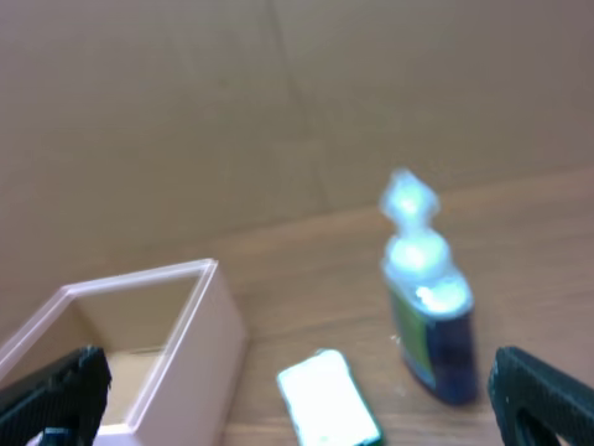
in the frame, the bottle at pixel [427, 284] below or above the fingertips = above
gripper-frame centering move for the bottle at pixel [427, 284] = right 0.09m / down 0.08m
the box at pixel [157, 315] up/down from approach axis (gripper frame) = down 0.21m
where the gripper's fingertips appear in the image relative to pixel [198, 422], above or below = above
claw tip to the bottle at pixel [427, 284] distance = 0.20m
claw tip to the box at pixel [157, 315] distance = 0.39m
